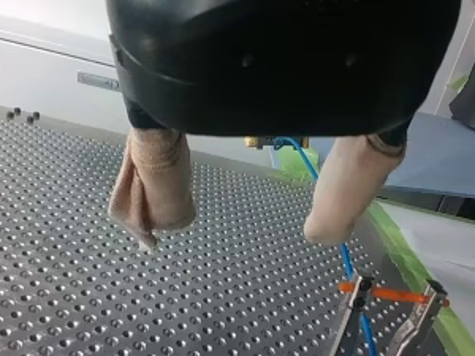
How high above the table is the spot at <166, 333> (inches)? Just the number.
0.0

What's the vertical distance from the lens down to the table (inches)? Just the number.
9.4

